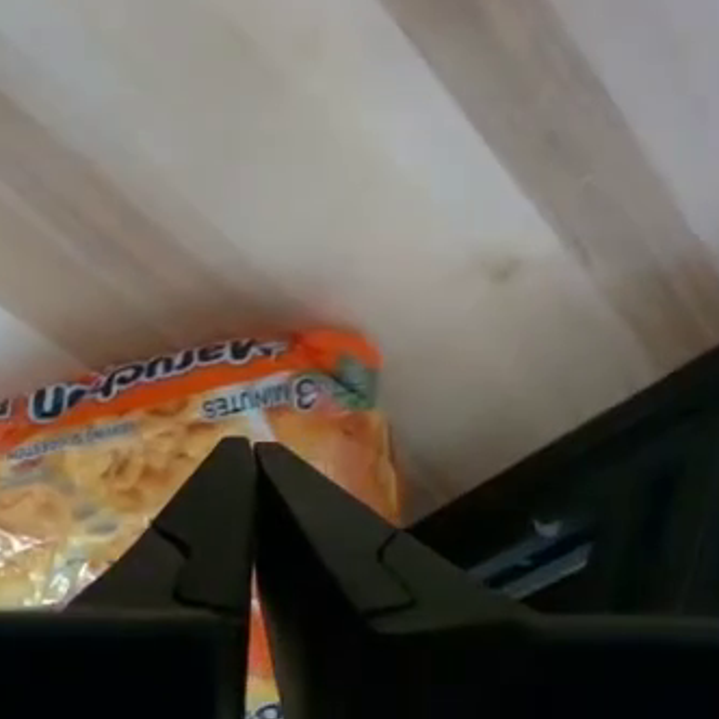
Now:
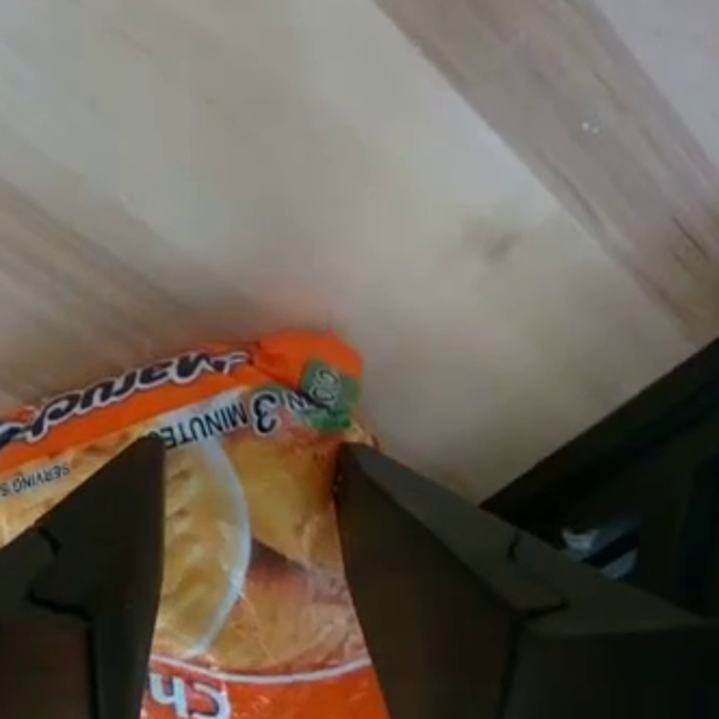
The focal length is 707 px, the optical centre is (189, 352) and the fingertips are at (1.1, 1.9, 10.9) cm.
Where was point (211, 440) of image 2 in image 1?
[257, 412]
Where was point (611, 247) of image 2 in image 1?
[597, 283]
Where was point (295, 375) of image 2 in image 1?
[331, 365]
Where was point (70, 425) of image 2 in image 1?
[136, 390]
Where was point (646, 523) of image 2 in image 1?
[604, 519]
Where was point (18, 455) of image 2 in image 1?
[89, 412]
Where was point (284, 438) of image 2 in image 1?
[320, 415]
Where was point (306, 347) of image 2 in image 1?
[340, 343]
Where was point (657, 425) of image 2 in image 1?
[620, 438]
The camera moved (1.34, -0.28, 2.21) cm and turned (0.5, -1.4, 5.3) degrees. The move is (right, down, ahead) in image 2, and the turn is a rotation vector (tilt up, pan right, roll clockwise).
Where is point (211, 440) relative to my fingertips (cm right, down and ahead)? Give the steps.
Same point in image 1: (257, 412)
Lens distortion: small
With the camera's turn undone = (257, 412) rotated by (-0.5, 1.4, -5.3) degrees = (280, 411)
Shift in x = 280 − 211 = 69 px
Pixels from centre = 280 − 189 = 91 px
Depth = (focal length × move right − pixels from centre × move ahead) / shift = (707 × 1.34 − 91 × 2.21) / 69 = (947.38 − 201.11) / 69 = 746.27 / 69 = 10.8 cm
Right of the camera = (x − centre x) × depth / focal length = (211 − 189) × 10.8 / 707 = 0.3 cm
Down from the camera = (y − centre y) × depth / focal length = (440 − 352) × 10.8 / 707 = 1.3 cm
From the fingertips = (right, down, depth) − fingertips = (0.3, 1.3, 10.8) − (1.1, 1.9, 10.9) = (-0.8, -0.6, -0.1) cm
Between the fingers? yes
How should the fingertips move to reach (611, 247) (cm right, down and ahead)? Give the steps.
Same point in image 1: (597, 283)
Lens distortion: small
With the camera's turn undone = (597, 283) rotated by (-0.5, 1.4, -5.3) degrees = (612, 250)
Shift in y = 250 − 247 = 3 px, too small to triangulate
Depth by eye ≈ 12.2 cm
Right of the camera = (x − centre x) × depth / focal length = (611 − 189) × 12.2 / 707 = 7.3 cm
Down from the camera = (y − centre y) × depth / focal length = (247 − 352) × 12.2 / 707 = -1.8 cm
From the fingertips = (right, down, depth) − fingertips = (7.3, -1.8, 12.2) − (1.1, 1.9, 10.9) = (6.2, -3.7, 1.3) cm
Between the fingers? no
